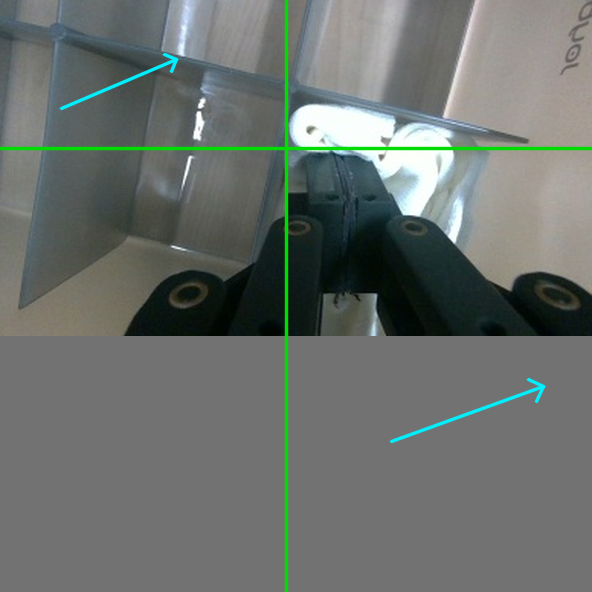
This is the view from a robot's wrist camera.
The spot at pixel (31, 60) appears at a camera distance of 14 centimetres.
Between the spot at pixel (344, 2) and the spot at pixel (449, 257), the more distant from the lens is the spot at pixel (344, 2).
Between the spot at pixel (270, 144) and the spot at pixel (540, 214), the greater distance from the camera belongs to the spot at pixel (270, 144).
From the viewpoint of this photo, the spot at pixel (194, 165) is 14 centimetres away.
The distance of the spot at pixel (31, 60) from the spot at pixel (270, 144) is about 10 centimetres.
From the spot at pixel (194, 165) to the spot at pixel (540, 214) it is 12 centimetres.
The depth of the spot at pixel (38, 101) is 14 centimetres.
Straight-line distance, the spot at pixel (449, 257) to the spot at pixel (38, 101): 16 centimetres.
